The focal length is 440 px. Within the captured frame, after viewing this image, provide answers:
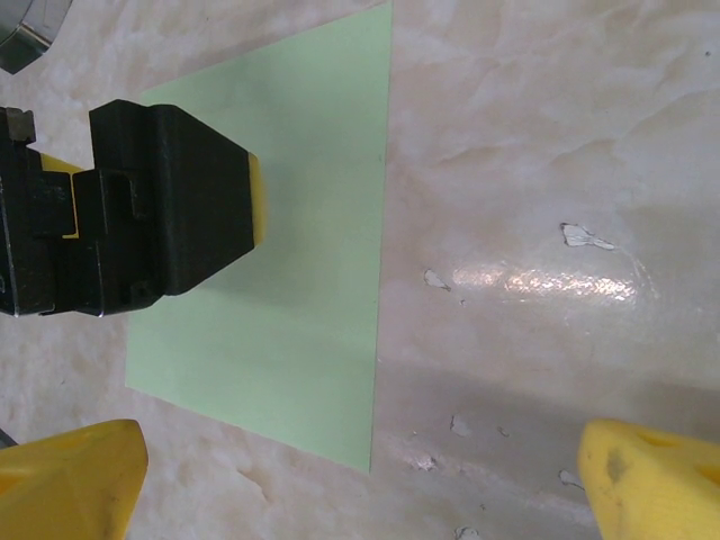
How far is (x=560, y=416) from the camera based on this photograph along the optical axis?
0.465ft

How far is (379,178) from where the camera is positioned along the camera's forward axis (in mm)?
184

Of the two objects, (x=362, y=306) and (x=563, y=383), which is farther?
(x=362, y=306)

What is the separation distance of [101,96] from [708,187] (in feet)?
1.21

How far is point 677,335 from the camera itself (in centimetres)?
12.5

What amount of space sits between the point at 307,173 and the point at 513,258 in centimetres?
10.3

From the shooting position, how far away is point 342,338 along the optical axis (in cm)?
19.2

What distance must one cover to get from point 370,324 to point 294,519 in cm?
10.2

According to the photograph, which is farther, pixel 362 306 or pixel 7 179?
pixel 362 306

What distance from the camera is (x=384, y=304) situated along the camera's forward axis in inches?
7.12

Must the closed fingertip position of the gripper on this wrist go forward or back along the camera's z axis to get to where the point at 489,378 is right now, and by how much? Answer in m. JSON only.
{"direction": "forward", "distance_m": 0.062}

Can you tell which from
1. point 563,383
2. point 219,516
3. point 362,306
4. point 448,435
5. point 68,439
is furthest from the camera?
point 219,516

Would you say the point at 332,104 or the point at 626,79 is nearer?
the point at 626,79

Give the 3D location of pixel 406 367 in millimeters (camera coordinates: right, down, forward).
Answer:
(18, 36, 174)

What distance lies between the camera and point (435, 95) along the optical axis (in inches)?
6.70

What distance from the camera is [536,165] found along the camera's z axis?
14.8cm

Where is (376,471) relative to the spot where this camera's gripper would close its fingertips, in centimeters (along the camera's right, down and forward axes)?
(0.6, 4.5, 8.7)

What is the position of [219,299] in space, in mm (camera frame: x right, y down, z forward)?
(-76, 14, 240)

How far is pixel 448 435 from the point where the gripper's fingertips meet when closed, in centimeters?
8.1

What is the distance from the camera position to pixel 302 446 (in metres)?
0.20

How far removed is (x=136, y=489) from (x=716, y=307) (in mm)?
152

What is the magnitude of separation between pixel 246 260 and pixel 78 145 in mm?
222

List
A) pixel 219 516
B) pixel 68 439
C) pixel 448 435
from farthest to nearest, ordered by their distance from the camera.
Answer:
pixel 219 516, pixel 448 435, pixel 68 439

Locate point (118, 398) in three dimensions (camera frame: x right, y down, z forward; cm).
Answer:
(-16.4, 8.4, 29.9)

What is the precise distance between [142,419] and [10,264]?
191 millimetres

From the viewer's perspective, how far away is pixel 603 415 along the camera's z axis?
135 mm

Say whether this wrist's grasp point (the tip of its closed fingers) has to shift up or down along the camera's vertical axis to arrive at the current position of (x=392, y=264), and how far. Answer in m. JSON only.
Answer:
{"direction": "up", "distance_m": 0.039}
